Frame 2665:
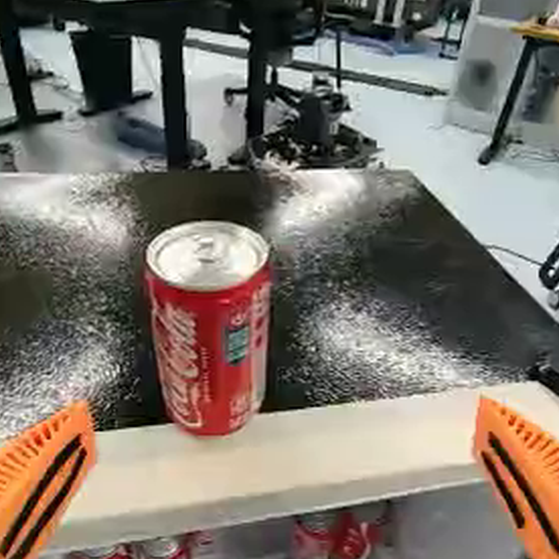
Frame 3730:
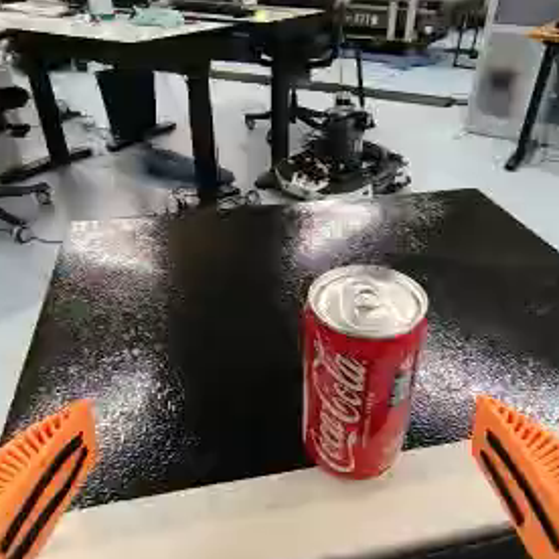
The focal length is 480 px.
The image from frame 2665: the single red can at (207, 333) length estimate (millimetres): 112
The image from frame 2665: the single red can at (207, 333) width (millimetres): 56
